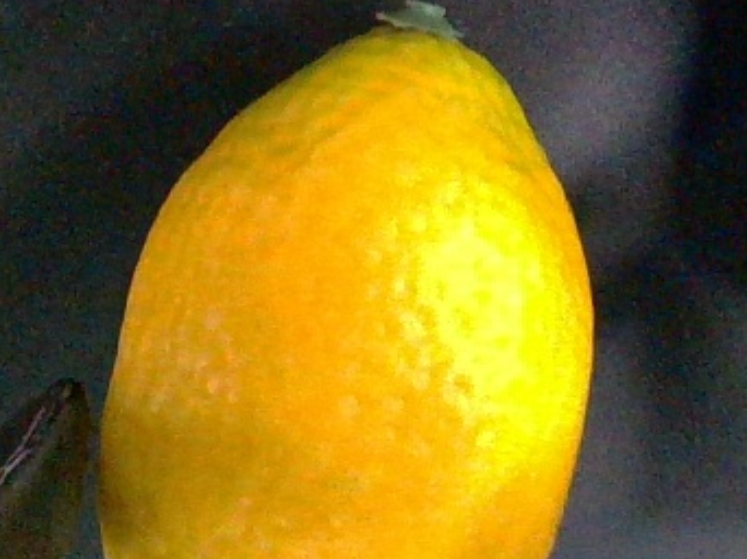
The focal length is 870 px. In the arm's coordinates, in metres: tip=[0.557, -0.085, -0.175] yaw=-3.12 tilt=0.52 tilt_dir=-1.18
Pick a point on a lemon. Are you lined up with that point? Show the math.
Lemon: pixel (348, 383)
Spot straight below the gripper: (433, 415)
Error right in the picture ≈ -0.005 m
Error up in the picture ≈ 0.008 m
Picture right, in the arm's axes = (cos(yaw), sin(yaw)) = (cos(-3.12), sin(-3.12)) = (-1.000, -0.022)
Picture up, in the arm's axes = (-sin(yaw), cos(yaw)) = (0.022, -1.000)
Move = error right * picture right + error up * picture up = -0.005 * (-1.000, -0.022) + 0.008 * (0.022, -1.000) = (0.005, -0.008) m
New position = tip + move = (0.557, -0.085) + (0.005, -0.008) = (0.562, -0.093) m
Distance to move = sqrt(0.005^2 + (-0.008)^2) = 0.009 m
Lined up (within 0.02 m)? 0.009 < 0.02, so yes
